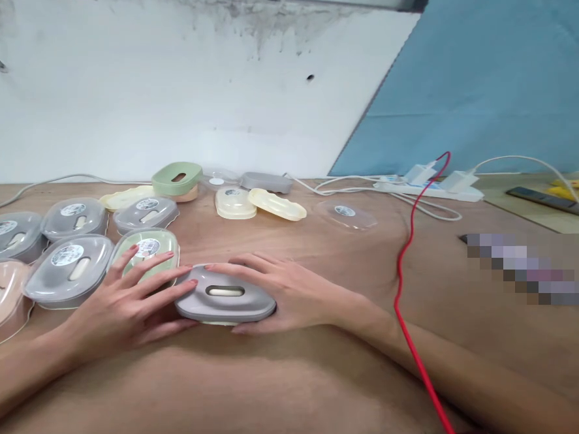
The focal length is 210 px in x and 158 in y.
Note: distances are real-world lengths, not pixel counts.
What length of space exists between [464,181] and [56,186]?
105.0 cm

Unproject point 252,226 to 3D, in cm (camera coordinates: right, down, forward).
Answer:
(-7.5, 2.5, 42.9)

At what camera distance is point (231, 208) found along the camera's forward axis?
0.45 metres

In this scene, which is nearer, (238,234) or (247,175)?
(238,234)

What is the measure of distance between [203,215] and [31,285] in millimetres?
310

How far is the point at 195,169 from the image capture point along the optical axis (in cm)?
44.3

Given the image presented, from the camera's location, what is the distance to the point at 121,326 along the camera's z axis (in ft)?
0.54

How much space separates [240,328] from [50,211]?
0.42 m

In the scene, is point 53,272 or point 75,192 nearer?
point 53,272

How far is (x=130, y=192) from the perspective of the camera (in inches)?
16.51

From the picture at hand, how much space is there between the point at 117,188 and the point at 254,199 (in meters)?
0.35

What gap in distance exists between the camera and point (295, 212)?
0.47 meters

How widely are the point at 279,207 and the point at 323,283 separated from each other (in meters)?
0.24

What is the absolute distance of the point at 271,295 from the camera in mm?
249

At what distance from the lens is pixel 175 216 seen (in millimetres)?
385

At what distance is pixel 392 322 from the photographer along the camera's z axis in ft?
0.88

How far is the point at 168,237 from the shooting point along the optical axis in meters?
0.29

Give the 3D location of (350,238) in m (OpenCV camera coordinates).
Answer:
(0.111, 0.055, 0.464)

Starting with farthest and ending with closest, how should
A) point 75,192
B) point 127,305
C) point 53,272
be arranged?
1. point 75,192
2. point 53,272
3. point 127,305

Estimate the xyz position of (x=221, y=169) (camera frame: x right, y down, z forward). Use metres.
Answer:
(-0.174, -0.168, 0.529)

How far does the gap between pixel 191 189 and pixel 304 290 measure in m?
0.34

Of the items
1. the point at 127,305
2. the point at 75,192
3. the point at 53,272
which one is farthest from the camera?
the point at 75,192
